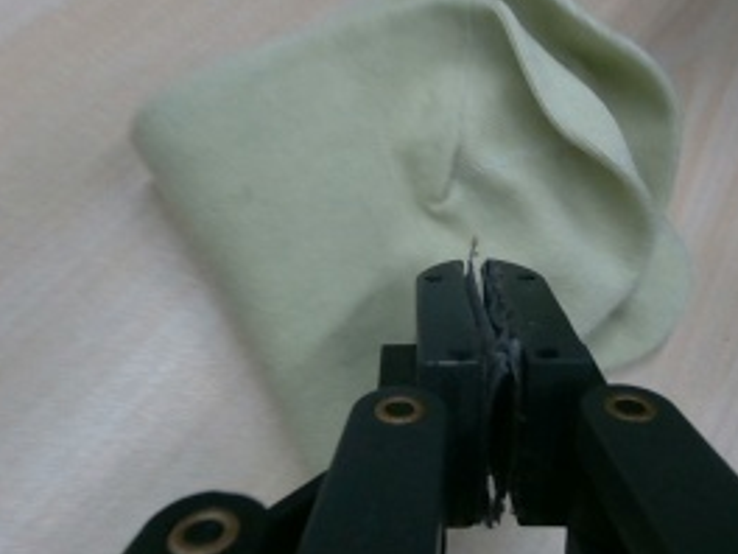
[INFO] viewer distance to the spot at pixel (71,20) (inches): 5.8
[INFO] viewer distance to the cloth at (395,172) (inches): 4.3
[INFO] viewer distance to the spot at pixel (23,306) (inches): 4.7
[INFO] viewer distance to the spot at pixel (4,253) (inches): 4.8
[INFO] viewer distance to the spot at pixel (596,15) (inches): 6.9
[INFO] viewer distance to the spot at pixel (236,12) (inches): 6.1
